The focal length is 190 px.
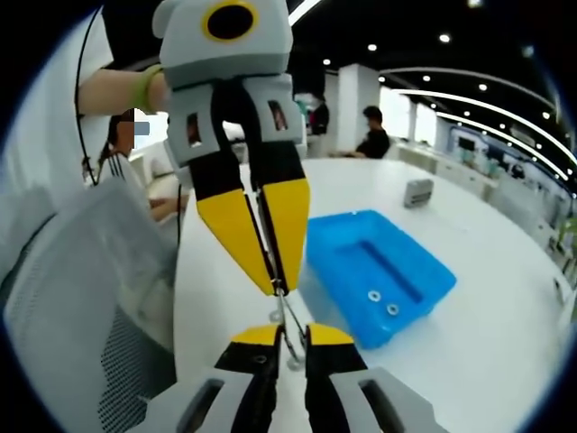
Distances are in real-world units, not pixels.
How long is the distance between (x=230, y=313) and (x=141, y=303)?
11.7 centimetres

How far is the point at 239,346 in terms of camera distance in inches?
2.81

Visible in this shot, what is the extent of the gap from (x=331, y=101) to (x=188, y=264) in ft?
15.89

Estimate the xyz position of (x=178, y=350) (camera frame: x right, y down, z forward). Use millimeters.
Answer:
(-110, 115, 134)

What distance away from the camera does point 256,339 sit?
8.0cm

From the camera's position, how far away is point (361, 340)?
0.486 feet

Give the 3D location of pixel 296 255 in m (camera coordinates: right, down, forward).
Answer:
(0.002, 0.010, 0.081)

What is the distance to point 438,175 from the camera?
1.97 meters

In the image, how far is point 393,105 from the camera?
3.99m

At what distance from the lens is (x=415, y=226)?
33.8cm

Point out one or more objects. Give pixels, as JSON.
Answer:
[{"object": "small ring", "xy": [294, 363]}, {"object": "blue container", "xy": [343, 271]}, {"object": "tweezers", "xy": [284, 316]}]

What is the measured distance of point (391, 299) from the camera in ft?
0.63

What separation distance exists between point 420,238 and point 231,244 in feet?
1.16

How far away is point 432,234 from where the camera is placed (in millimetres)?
313

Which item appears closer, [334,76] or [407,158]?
[407,158]

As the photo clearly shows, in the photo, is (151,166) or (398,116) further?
(398,116)

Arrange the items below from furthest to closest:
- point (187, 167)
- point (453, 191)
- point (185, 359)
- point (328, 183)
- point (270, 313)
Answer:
point (453, 191)
point (328, 183)
point (270, 313)
point (185, 359)
point (187, 167)

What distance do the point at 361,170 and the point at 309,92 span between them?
129.5cm
